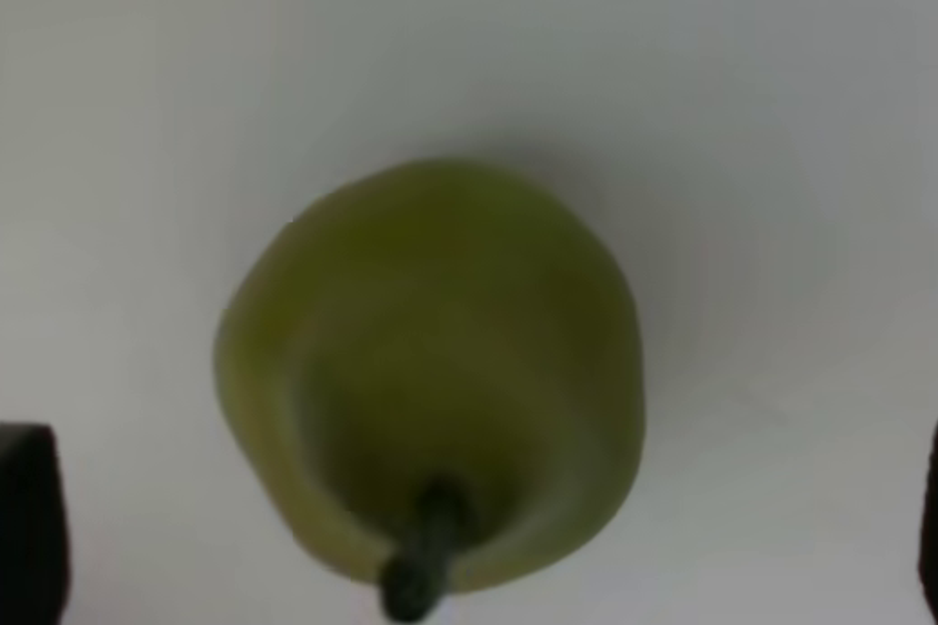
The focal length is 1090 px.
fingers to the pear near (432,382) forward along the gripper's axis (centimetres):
2.1
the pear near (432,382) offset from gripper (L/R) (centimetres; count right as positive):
-0.9
